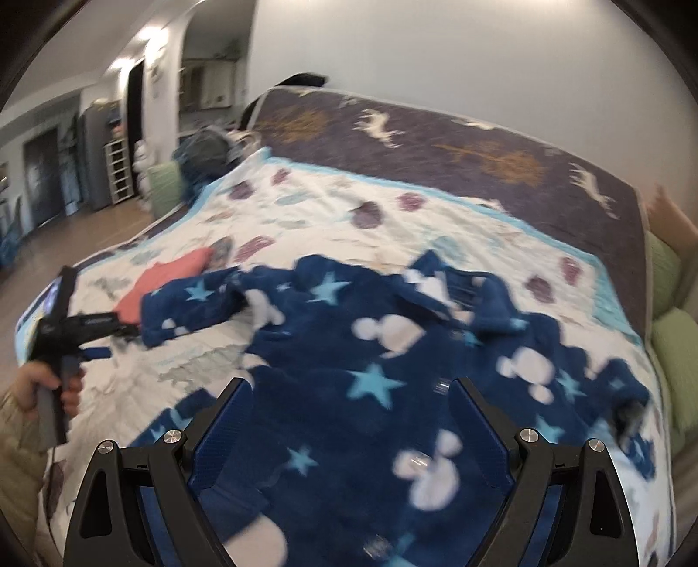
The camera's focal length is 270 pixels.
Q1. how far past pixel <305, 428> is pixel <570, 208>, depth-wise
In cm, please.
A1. about 49.0cm

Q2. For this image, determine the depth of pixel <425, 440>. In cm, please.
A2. about 19.0cm

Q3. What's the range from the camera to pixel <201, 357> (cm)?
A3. about 28.1cm

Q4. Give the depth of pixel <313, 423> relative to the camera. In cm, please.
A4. about 19.4cm

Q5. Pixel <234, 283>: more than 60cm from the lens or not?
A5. no

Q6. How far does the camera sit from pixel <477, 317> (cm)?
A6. about 31.9cm

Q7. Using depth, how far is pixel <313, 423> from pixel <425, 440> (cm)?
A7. about 9.0cm

